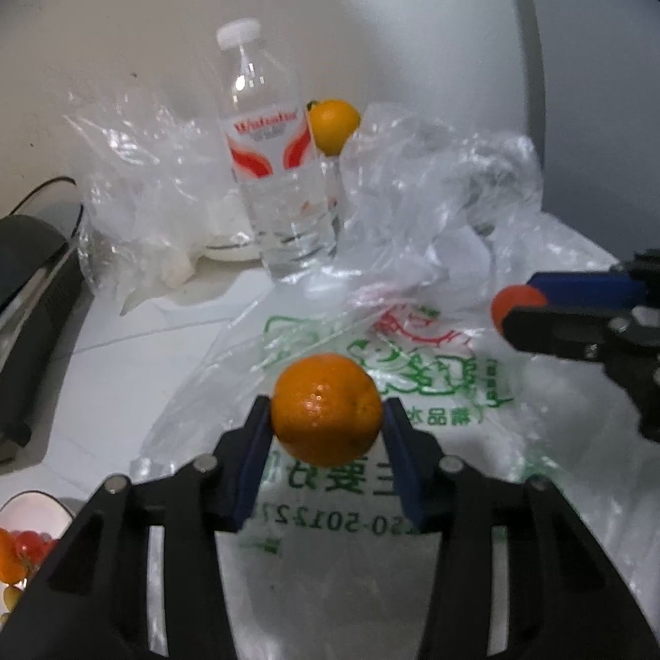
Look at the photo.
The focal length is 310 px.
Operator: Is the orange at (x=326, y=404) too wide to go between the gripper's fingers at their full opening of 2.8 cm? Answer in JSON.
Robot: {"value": true}
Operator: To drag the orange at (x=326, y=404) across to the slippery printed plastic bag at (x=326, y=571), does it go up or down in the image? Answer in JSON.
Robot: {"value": "down"}
